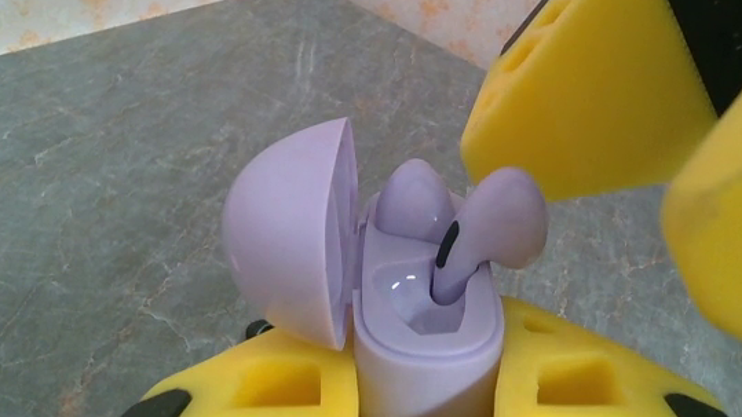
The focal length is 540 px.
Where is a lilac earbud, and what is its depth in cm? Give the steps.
Location: (499, 226)
Endpoints: (437, 255), (544, 201)
Span in the image = sqrt((544 - 437)^2 + (255 - 201)^2) = 120 px
Physical span: about 1.7 cm
Depth = focal length * physical span / span in the image = 540 * 1.7 / 120 = 7.7 cm
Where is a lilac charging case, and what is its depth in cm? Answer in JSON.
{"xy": [311, 262], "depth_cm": 6.0}
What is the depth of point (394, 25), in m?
0.762
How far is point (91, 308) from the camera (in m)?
0.327
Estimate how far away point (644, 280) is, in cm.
46.4
